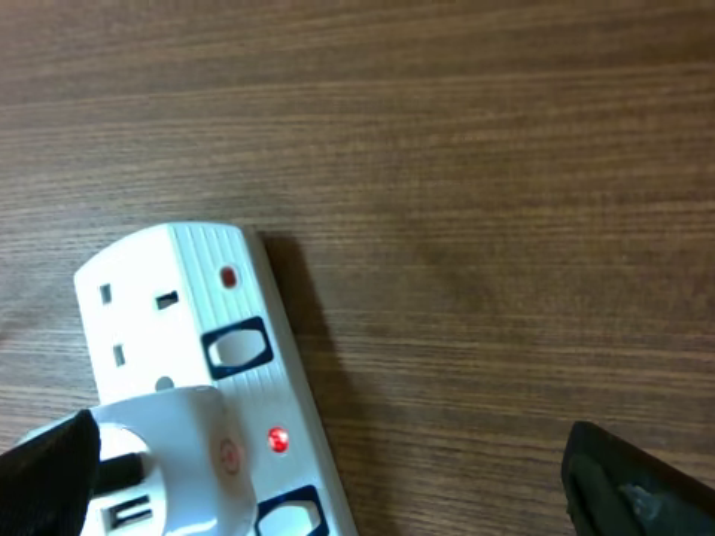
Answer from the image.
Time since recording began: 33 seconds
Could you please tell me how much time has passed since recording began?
33 seconds
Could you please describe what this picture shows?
A white power strip with switches and red indicator lights sits on a brown wood-grain surface with a white plug or adapter in it, while dark gripper fingers show at the lower edges.
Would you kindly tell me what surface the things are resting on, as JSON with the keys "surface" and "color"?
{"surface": "wood-grain surface", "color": "brown"}
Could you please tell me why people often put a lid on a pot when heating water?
A lid keeps the heat in, so the water boils sooner.
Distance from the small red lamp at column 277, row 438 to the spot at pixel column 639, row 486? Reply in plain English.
Measured point to point, the spot at pixel column 639, row 486 and the small red lamp at column 277, row 438 are 9.8 cm apart.
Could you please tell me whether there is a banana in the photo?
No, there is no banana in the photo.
